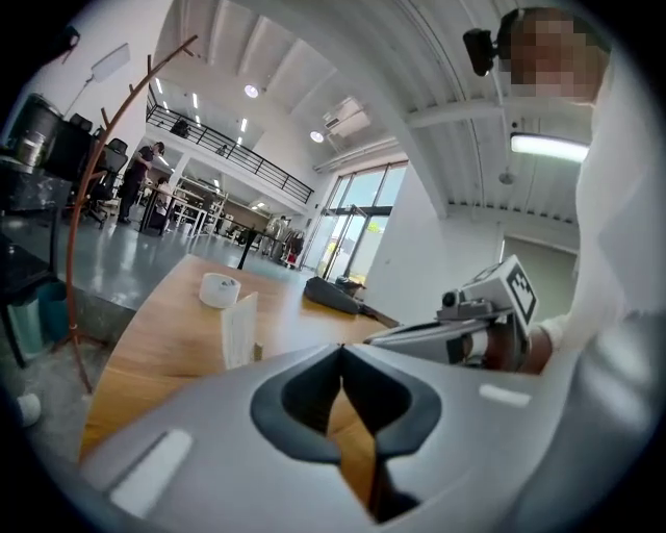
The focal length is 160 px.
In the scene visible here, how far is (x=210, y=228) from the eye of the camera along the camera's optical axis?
4363mm

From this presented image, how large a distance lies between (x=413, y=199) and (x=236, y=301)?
3751 millimetres

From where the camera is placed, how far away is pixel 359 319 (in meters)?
0.83

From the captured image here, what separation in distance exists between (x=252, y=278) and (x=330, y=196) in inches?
217.00

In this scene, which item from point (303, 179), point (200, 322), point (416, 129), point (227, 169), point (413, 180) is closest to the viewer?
point (200, 322)

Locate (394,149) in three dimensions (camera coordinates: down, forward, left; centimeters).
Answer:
(-331.7, 368.1, -167.3)

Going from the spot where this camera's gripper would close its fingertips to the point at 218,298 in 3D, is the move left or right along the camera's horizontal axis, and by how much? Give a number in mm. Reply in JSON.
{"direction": "left", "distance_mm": 317}

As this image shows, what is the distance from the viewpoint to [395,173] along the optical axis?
4073mm

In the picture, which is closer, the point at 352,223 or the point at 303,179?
the point at 352,223

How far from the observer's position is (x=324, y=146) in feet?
17.11

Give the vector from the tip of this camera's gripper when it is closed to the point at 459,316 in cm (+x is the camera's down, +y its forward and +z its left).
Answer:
(0.2, 3.2, -12.8)

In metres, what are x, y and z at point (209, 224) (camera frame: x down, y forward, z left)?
(-1.402, 4.299, 4.165)

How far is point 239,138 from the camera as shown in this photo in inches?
155.75

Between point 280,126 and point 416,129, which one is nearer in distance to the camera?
point 416,129

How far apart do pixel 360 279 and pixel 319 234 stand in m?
2.14

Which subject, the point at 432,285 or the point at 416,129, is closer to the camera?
the point at 416,129

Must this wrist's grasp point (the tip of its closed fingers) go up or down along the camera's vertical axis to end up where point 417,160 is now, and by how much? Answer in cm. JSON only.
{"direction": "up", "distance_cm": 141.5}

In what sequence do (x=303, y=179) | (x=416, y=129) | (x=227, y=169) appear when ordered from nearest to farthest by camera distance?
(x=416, y=129), (x=227, y=169), (x=303, y=179)

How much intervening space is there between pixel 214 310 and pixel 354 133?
19.011 ft

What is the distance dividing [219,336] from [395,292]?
314.6 cm

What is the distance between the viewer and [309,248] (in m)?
5.15

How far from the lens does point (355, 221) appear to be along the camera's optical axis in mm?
4655

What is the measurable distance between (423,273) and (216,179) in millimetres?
6677

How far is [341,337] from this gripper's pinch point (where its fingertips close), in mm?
446

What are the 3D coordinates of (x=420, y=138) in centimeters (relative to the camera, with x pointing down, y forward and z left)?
(-152.9, 143.4, -101.9)

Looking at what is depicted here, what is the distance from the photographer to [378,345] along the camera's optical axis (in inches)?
4.70

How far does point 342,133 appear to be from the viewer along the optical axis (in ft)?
13.89
